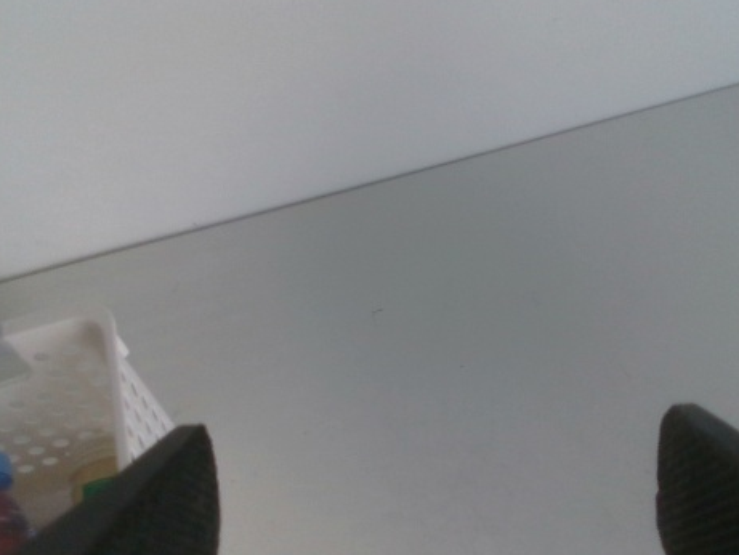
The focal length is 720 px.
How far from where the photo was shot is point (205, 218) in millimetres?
573

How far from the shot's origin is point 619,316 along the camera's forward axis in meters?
0.479

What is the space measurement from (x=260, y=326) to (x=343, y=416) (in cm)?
9.6

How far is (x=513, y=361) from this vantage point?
47.3 cm

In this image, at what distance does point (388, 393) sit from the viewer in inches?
18.68

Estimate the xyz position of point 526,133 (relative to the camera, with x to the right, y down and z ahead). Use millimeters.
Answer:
(124, -113, 565)

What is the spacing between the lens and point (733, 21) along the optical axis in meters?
0.510

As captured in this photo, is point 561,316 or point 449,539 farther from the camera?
point 561,316

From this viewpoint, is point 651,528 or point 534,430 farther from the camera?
point 534,430

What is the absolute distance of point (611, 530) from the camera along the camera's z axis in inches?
15.86

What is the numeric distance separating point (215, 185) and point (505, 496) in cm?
30.1

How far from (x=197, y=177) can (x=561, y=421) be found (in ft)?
0.999

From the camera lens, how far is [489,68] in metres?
0.501

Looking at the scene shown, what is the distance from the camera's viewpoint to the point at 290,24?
44.3cm

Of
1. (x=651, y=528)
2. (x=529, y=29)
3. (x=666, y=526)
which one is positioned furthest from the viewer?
(x=529, y=29)

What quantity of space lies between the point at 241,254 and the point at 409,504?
0.235 m

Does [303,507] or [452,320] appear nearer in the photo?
[303,507]

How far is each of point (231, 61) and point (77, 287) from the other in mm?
225

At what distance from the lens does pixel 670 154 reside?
1.803ft

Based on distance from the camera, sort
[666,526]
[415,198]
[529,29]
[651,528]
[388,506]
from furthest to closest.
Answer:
1. [415,198]
2. [529,29]
3. [388,506]
4. [651,528]
5. [666,526]

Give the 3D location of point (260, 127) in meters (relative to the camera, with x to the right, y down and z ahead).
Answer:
(-0.074, -0.102, 0.506)

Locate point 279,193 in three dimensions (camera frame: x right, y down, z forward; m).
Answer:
(-0.068, -0.065, 0.565)

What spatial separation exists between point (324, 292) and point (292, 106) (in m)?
0.132
